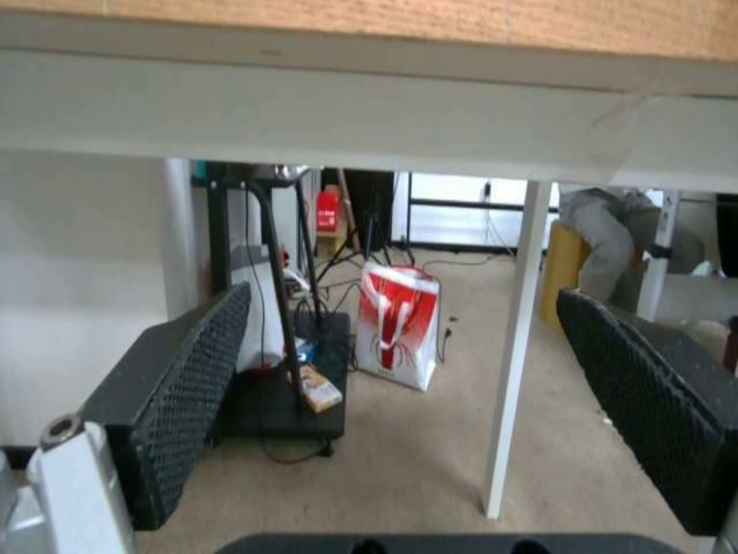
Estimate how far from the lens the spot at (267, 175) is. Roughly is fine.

39 inches

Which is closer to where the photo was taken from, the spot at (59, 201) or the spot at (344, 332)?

the spot at (59, 201)

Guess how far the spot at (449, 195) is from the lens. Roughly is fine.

113 inches

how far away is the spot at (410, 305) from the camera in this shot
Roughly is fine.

51 inches

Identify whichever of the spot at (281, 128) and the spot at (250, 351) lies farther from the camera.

the spot at (250, 351)

